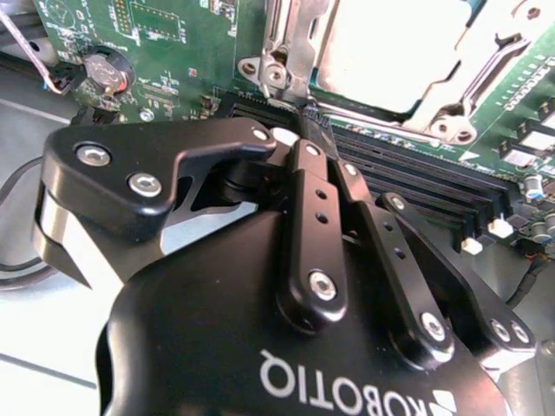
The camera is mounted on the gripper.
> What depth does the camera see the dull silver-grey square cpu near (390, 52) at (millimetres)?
Close to 106 mm.
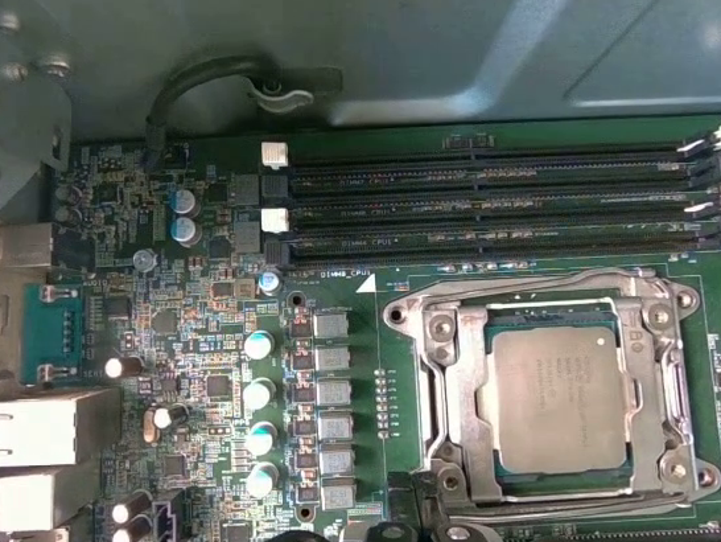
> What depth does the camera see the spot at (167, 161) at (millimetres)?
Close to 172 mm.
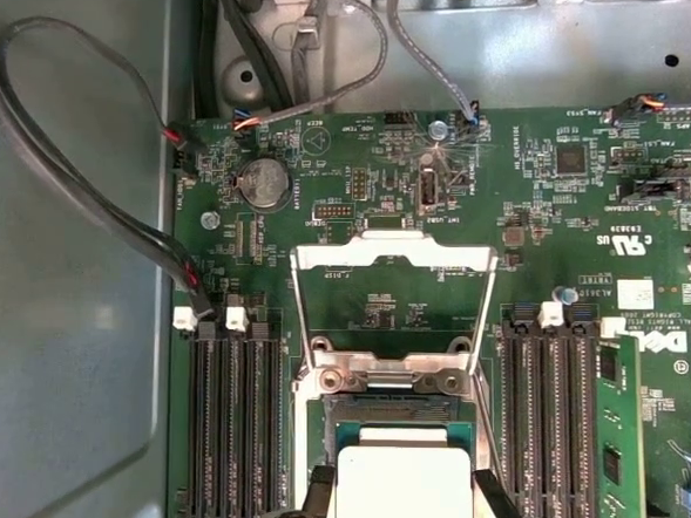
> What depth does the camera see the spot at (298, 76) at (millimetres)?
Close to 209 mm.
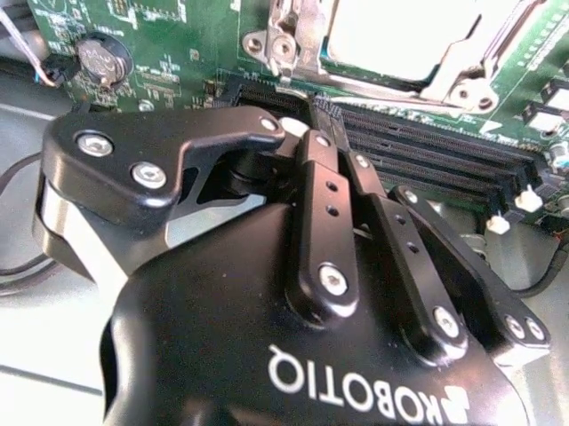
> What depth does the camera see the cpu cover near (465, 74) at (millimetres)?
Close to 127 mm.
